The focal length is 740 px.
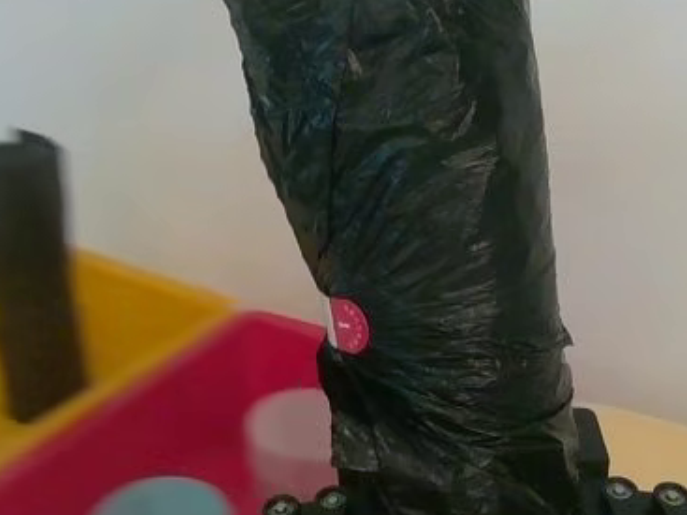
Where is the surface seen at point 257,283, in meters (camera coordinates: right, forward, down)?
(-0.062, 0.562, 0.020)

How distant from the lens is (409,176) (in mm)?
116

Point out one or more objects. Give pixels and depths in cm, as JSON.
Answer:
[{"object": "garbage bag", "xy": [422, 225], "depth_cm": 11.8}]

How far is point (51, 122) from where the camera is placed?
0.60 m

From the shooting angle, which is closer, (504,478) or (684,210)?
(504,478)

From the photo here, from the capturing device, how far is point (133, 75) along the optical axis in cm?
54.3

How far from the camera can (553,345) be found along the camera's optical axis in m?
0.13

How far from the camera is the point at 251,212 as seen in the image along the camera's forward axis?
541mm

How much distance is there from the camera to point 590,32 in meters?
0.37

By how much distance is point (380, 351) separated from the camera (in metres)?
0.13

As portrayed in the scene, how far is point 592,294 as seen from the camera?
0.44m

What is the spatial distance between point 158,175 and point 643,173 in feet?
1.15

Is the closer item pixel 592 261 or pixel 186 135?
pixel 592 261

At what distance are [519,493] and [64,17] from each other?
530 millimetres

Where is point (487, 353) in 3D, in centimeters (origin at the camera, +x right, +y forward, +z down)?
(2.5, 12.3, 1.6)

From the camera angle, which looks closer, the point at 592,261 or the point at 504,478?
the point at 504,478

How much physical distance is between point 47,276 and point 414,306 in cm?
34.4

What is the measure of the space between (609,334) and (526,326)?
35.4cm
